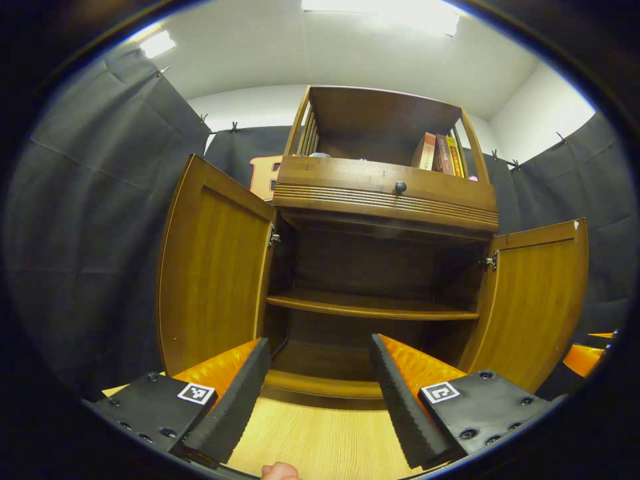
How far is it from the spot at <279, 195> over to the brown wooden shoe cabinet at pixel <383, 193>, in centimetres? 24.3 cm
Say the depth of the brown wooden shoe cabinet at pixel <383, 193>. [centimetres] 46.9 cm
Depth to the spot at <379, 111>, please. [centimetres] 70.2 cm
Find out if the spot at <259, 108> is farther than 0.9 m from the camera yes
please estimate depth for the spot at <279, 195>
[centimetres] 48.8 cm
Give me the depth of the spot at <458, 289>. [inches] 22.4 in
